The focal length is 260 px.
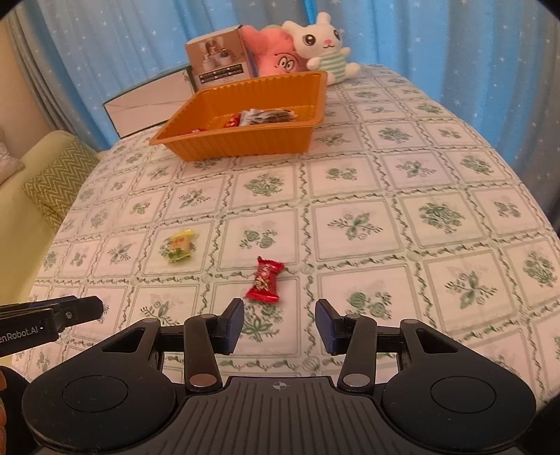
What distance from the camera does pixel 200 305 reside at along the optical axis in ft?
0.790

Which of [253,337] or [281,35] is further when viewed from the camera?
[281,35]

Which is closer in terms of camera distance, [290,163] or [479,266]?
[479,266]

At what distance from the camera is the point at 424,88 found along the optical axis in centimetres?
67.5

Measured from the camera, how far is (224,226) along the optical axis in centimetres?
30.2

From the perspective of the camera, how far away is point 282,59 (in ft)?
1.657

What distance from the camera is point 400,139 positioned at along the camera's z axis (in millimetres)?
347

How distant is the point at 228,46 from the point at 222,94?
148 mm

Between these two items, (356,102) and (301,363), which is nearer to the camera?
(301,363)

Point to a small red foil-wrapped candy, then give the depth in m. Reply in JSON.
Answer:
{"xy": [264, 279], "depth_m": 0.225}

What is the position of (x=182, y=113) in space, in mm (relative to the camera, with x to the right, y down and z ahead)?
(-181, -239, 422)

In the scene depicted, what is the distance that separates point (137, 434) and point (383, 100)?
1.836ft

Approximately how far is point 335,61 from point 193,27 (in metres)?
0.619

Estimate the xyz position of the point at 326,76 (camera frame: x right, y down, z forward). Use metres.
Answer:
(0.081, -0.288, 0.385)

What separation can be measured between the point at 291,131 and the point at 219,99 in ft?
0.848

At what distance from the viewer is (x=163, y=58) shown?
0.753 m

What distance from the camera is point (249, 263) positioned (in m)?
0.261

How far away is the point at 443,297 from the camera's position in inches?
7.58
